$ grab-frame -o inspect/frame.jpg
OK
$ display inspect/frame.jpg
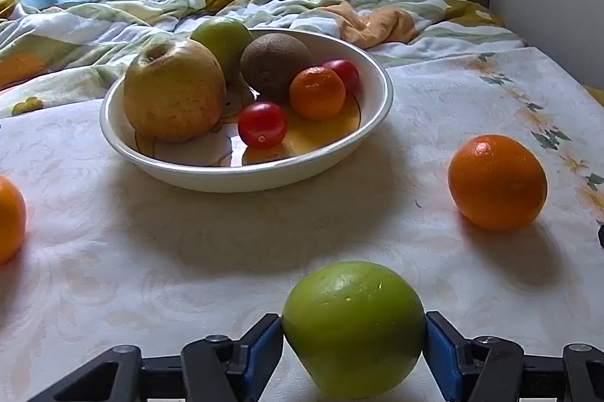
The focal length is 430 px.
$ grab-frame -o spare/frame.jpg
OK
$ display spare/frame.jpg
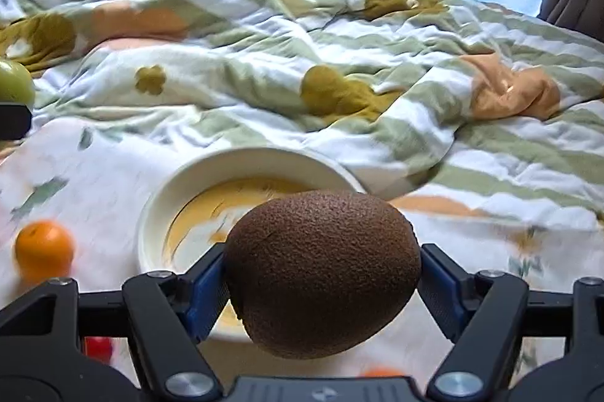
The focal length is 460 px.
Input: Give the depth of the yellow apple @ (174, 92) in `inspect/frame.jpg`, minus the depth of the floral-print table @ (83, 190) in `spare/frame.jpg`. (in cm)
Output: -20.1 centimetres
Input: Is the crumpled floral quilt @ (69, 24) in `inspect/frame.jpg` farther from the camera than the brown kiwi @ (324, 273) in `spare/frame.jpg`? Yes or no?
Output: yes
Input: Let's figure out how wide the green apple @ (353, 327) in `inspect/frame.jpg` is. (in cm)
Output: 4.3 centimetres
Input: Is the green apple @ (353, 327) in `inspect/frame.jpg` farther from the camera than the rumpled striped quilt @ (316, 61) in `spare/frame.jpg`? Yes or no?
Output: no
